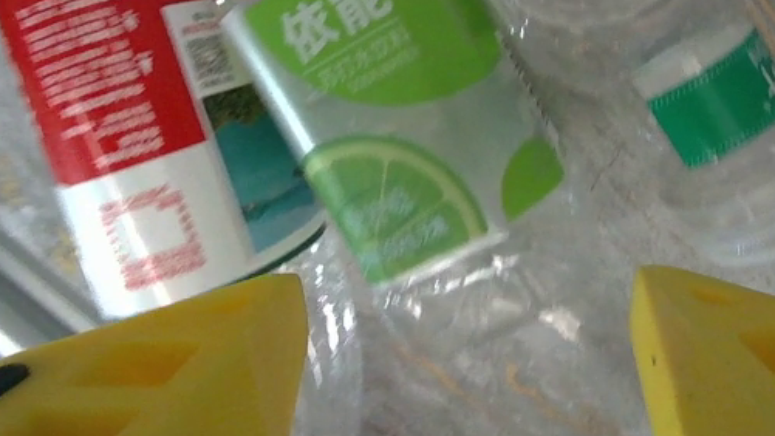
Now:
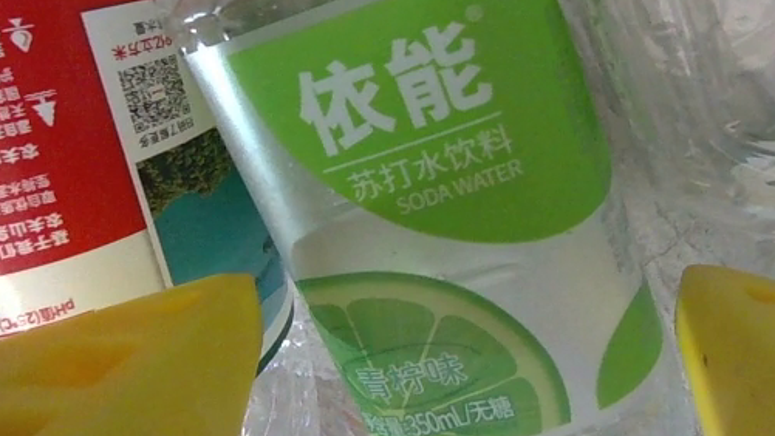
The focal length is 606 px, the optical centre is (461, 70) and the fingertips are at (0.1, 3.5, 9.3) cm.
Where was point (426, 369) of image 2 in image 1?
[386, 204]
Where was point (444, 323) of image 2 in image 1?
[391, 167]
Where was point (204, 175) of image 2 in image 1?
[244, 112]
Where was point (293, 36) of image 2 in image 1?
out of view
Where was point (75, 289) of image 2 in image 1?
[169, 177]
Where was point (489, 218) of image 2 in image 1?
[406, 87]
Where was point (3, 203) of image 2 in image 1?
[126, 121]
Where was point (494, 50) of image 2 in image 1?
out of view
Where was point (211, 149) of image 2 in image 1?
[247, 97]
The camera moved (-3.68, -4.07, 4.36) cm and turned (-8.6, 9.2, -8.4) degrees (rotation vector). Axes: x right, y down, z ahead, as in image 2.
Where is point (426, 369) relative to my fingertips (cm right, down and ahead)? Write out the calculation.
Same point in image 1: (386, 204)
Lens distortion: small
With the camera's turn undone = (386, 204) rotated by (8.6, -9.2, 8.4) degrees = (274, 94)
Disparity in y = 94 - 369 = -275 px
Pixels from centre = 94 - 70 = 24 px
Depth = (focal length × move down - pixels from centre × move ahead) / disparity = (606 × (-4.07) - 24 × 4.36) / (-275) = (-2466.42 - 104.64) / (-275) = -2571.06 / (-275) = 9.3 cm
Right of the camera = (x - centre x) × depth / focal length = (426 - 461) × 9.3 / 606 = -0.5 cm
Down from the camera = (y - centre y) × depth / focal length = (369 - 70) × 9.3 / 606 = 4.6 cm
Offset = (right, down, depth) - fingertips = (-0.5, 4.6, 9.3) - (0.1, 3.5, 9.3) = (-0.6, 1.1, 0.0) cm
Between the fingers? maybe
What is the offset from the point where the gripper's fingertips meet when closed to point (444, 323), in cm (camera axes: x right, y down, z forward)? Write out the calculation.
Same point in image 1: (391, 167)
Lens distortion: small
With the camera's turn undone = (391, 167) rotated by (8.6, -9.2, 8.4) degrees = (284, 58)
Disparity in y = 58 - 323 = -265 px
Pixels from centre = 58 - 70 = -12 px
Depth = (focal length × move down - pixels from centre × move ahead) / disparity = (606 × (-4.07) - (-12) × 4.36) / (-265) = (-2466.42 - (-52.32)) / (-265) = -2414.1 / (-265) = 9.1 cm
Right of the camera = (x - centre x) × depth / focal length = (444 - 461) × 9.1 / 606 = -0.3 cm
Down from the camera = (y - centre y) × depth / focal length = (323 - 70) × 9.1 / 606 = 3.8 cm
Offset = (right, down, depth) - fingertips = (-0.3, 3.8, 9.1) - (0.1, 3.5, 9.3) = (-0.4, 0.3, -0.2) cm
Between the fingers? yes
